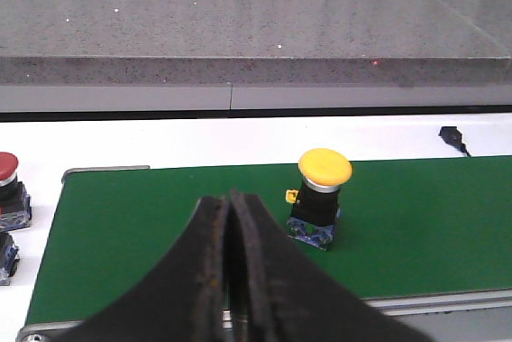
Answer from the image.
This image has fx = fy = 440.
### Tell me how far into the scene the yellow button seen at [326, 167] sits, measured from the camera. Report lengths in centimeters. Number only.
33.0

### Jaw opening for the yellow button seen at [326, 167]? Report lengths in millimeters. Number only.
39

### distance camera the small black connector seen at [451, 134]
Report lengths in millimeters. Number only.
599

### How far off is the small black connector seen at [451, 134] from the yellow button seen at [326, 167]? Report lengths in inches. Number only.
13.8

